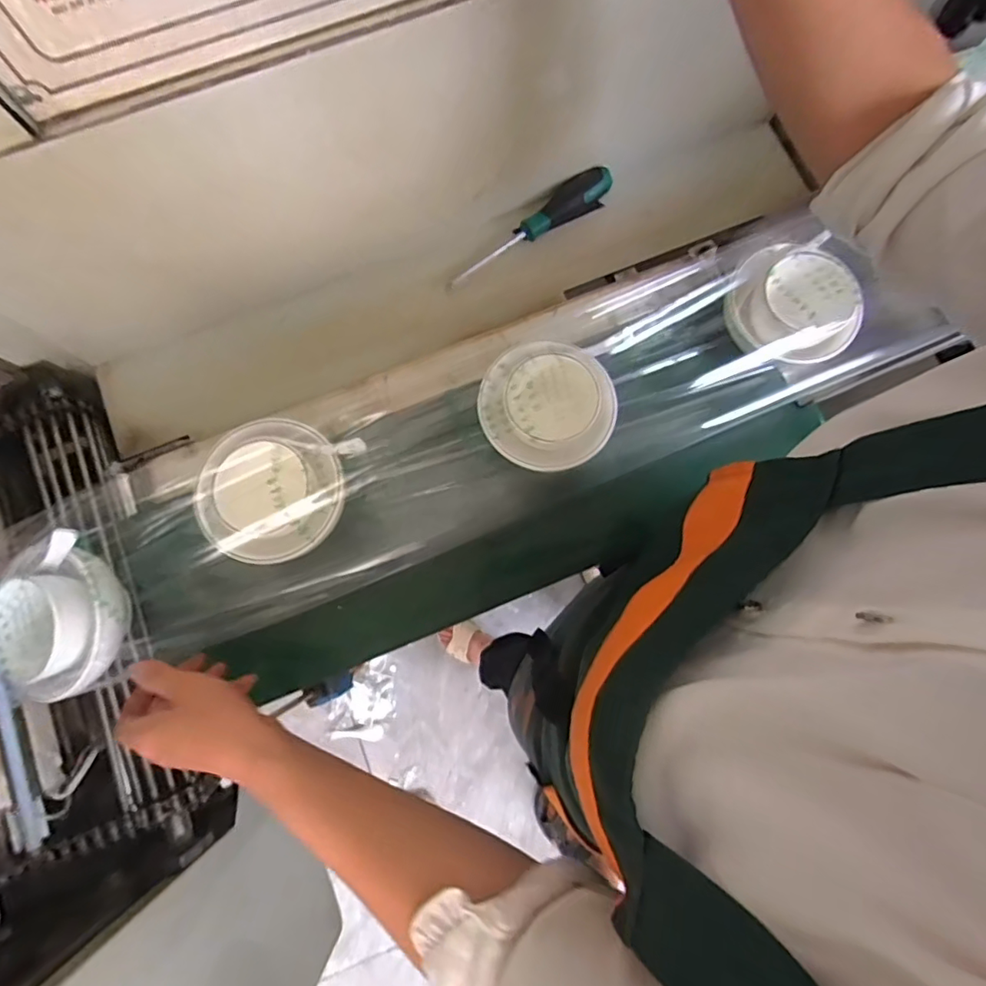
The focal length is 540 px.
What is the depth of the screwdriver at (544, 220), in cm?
56.7
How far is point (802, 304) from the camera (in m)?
0.435
